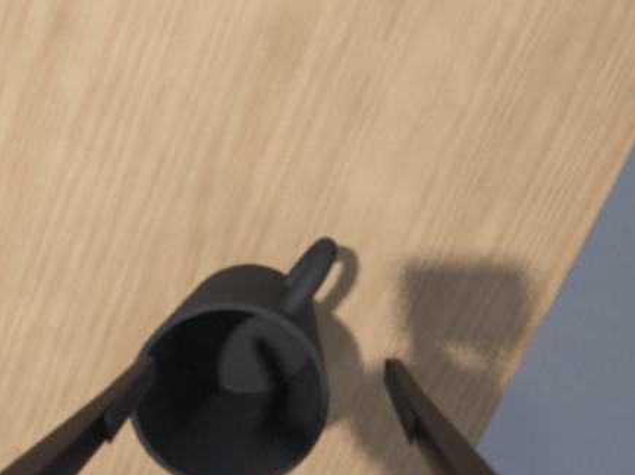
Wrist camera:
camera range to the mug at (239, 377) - 233 millimeters
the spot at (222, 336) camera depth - 228 millimeters
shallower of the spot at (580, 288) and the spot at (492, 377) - The spot at (492, 377)
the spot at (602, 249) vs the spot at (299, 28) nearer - The spot at (299, 28)
